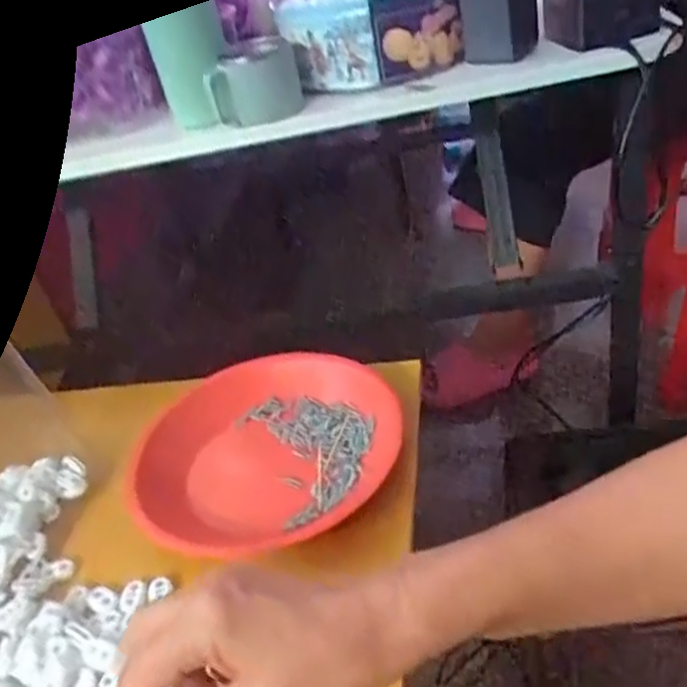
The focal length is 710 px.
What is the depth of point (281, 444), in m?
0.514
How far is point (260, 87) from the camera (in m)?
0.629
